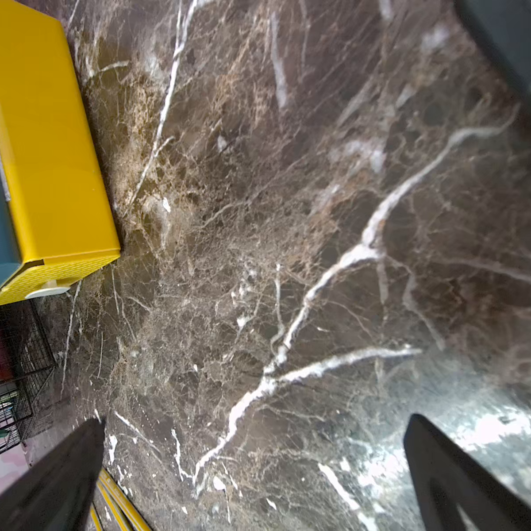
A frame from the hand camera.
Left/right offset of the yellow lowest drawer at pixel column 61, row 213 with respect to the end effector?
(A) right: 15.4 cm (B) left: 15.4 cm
B
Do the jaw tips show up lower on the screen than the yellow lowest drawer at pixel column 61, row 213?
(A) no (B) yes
B
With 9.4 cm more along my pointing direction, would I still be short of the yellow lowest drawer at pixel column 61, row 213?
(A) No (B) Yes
B
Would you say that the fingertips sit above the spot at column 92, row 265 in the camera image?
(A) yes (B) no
B
